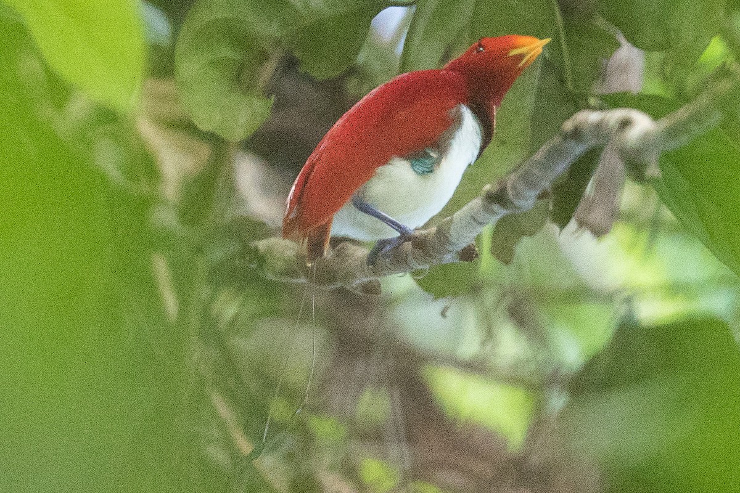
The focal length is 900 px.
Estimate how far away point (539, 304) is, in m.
0.421
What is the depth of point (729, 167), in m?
0.390
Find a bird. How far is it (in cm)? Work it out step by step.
Pixel: (404, 150)
Opposite edges: (297, 241), (533, 37)
Span in pixels = √((533 − 297)² + (241 − 37)²) = 312 px
Actual span ≈ 14.0 cm
Depth = focal length × actual span / span in pixels = 900 × 14.0 / 312 = 40.4 cm
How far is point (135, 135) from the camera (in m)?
0.406
